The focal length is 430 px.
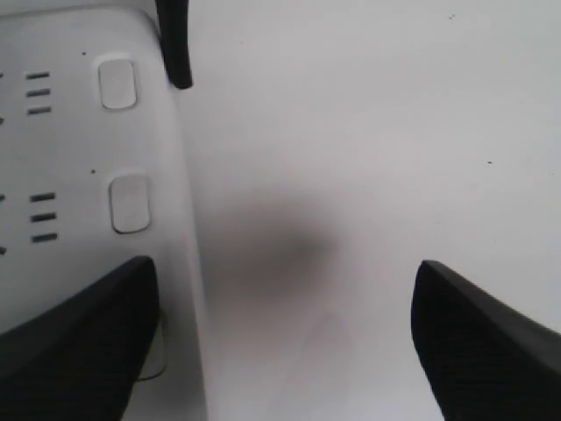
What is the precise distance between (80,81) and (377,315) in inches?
4.75

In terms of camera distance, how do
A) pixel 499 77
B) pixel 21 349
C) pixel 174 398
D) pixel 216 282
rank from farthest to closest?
pixel 499 77 → pixel 216 282 → pixel 174 398 → pixel 21 349

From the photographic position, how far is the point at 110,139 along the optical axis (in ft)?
0.413

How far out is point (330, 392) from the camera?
14.2 centimetres

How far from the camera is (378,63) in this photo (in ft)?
0.550

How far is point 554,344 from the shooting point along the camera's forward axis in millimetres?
76

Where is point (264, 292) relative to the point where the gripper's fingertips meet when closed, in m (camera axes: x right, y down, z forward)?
(-0.007, 0.001, 0.027)

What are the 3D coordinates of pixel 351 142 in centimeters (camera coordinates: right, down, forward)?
(2.6, -1.8, 16.0)

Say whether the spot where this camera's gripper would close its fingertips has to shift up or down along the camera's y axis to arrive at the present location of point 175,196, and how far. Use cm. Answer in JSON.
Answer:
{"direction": "up", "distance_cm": 3.2}

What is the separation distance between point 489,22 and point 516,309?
11.1cm

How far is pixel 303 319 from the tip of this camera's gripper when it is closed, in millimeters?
28

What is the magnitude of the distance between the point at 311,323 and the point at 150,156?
76 millimetres

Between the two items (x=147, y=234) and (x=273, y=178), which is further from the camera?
(x=273, y=178)

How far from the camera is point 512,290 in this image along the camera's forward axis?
0.500ft

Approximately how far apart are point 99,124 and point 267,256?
0.223 ft

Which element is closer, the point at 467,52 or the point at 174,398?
the point at 174,398

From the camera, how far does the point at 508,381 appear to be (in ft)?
0.216

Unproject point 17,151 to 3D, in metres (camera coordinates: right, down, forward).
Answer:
(-0.074, -0.011, 0.123)

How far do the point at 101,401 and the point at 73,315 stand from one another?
0.017 meters

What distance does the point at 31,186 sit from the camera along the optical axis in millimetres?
121

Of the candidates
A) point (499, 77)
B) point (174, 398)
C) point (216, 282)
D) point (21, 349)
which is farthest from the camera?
point (499, 77)

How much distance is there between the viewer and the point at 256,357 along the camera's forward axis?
142 mm

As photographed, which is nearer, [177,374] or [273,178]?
[177,374]

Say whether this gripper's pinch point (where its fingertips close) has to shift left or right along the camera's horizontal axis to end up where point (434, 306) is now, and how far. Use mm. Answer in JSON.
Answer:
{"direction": "right", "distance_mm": 32}

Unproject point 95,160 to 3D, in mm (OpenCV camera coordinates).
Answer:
(-53, -9, 124)

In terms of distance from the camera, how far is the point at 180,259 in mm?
120

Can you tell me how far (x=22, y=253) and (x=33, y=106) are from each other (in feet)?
0.139
